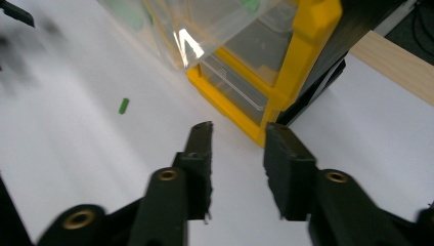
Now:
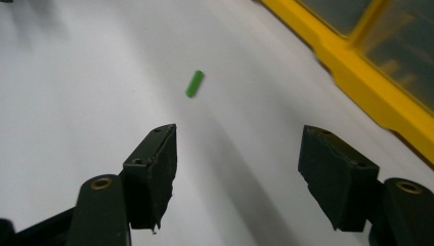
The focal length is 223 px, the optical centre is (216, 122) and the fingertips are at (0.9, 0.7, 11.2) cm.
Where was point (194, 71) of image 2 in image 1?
[122, 98]
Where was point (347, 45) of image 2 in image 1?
[199, 75]
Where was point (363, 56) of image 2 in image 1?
[207, 81]
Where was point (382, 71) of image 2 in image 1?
[215, 88]
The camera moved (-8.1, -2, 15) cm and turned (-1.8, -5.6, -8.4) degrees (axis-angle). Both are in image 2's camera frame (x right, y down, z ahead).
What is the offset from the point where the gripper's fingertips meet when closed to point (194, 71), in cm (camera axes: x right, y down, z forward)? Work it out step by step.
Match in image 1: (122, 98)
Lens distortion: small
With the camera's turn undone = (122, 98) rotated by (1.8, 5.6, 8.4) degrees = (151, 80)
Shift in x = 151 − 194 = -43 px
Pixels from centre = 151 − 216 = -65 px
Depth = (focal length × move right − pixels from centre × move ahead) ÷ shift = (223 × (-8.1) − (-65) × 15) ÷ (-43) = (-1806.3 − (-975)) ÷ (-43) = -831.3 ÷ (-43) = 19.3 cm
Right of the camera = (x − centre x) × depth ÷ focal length = (194 − 216) × 19.3 ÷ 223 = -1.9 cm
Down from the camera = (y − centre y) × depth ÷ focal length = (71 − 122) × 19.3 ÷ 223 = -4.4 cm
From the fingertips = (right, down, depth) − fingertips = (-1.9, -4.4, 19.3) − (0.9, 0.7, 11.2) = (-2.8, -5.1, 8.1) cm
Between the fingers? no
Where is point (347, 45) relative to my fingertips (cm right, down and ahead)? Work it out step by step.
Match in image 1: (199, 75)
Lens distortion: small
With the camera's turn undone = (199, 75) rotated by (1.8, 5.6, 8.4) degrees = (228, 67)
Shift in x = 228 − 347 = -119 px
Pixels from centre = 228 − 216 = 12 px
Depth = (focal length × move right − pixels from centre × move ahead) ÷ shift = (223 × (-8.1) − 12 × 15) ÷ (-119) = (-1806.3 − 180) ÷ (-119) = -1986.3 ÷ (-119) = 16.7 cm
Right of the camera = (x − centre x) × depth ÷ focal length = (347 − 216) × 16.7 ÷ 223 = 9.8 cm
Down from the camera = (y − centre y) × depth ÷ focal length = (45 − 122) × 16.7 ÷ 223 = -5.8 cm
From the fingertips = (right, down, depth) − fingertips = (9.8, -5.8, 16.7) − (0.9, 0.7, 11.2) = (8.9, -6.5, 5.5) cm
Between the fingers? no
